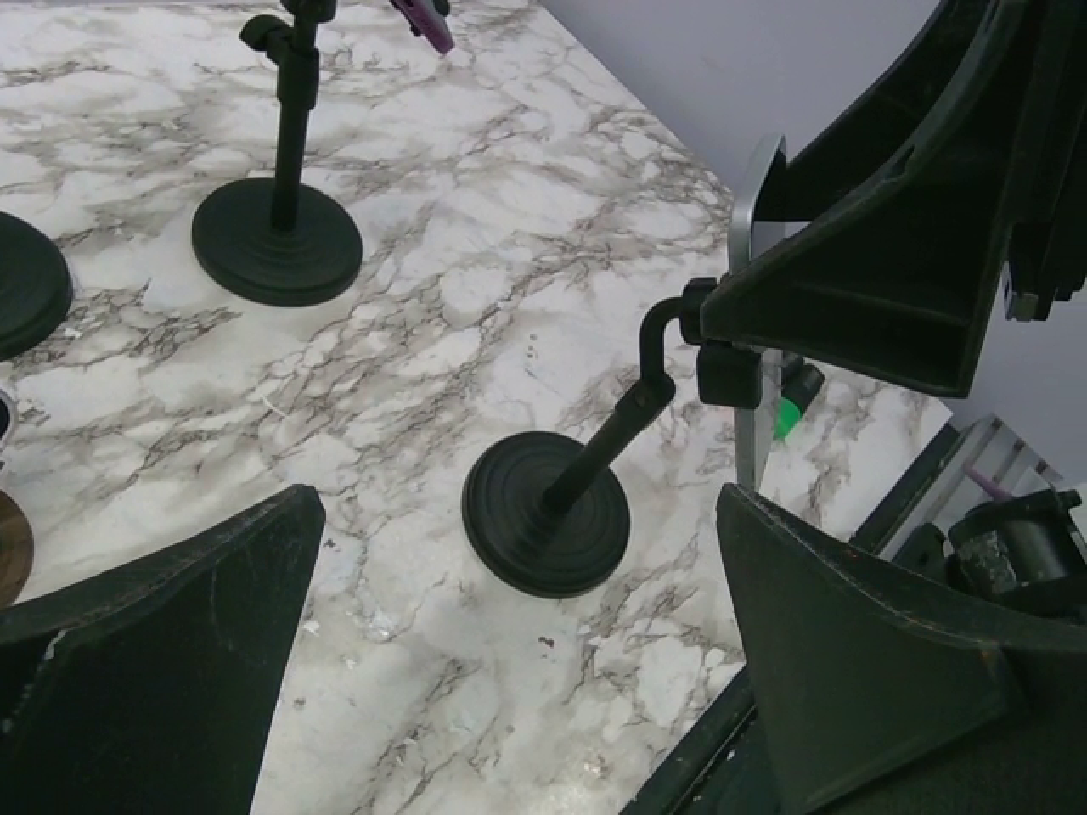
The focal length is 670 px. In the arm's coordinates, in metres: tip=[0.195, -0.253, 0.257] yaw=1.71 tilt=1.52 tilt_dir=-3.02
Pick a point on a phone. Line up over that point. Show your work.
Phone: at (435, 29)
Spot straight below the gripper: (360, 726)
Gap right in the picture ≈ -0.039 m (measured in the arm's xy plane; from this camera angle, the point appears right of the landing spot)
Gap up in the picture ≈ 0.252 m
Picture right, in the arm's axes = (cos(yaw), sin(yaw)) = (cos(1.71), sin(1.71)) = (-0.139, 0.990)
Picture up, in the arm's axes = (-sin(yaw), cos(yaw)) = (-0.990, -0.139)
Move = gap right · picture right + gap up · picture up = -0.039 · (-0.139, 0.990) + 0.252 · (-0.990, -0.139) = (-0.244, -0.074) m
Goal = tip + move = (0.195, -0.253) + (-0.244, -0.074) = (-0.049, -0.327) m
Distance to move = √((-0.244)² + (-0.074)²) = 0.255 m
Already lined up (within 0.02 m)? 0.255 ≥ 0.02, so no
